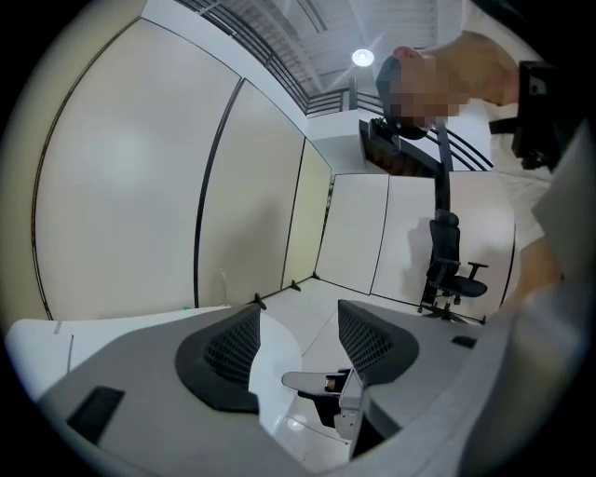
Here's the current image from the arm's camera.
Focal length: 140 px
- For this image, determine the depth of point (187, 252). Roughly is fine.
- approximately 645 mm
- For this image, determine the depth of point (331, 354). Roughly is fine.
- approximately 717 mm
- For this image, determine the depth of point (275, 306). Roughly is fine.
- approximately 1181 mm
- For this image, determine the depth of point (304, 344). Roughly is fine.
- approximately 788 mm
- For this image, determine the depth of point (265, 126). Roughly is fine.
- approximately 883 mm
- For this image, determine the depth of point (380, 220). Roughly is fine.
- approximately 1779 mm
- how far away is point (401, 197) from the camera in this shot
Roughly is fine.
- approximately 1648 mm
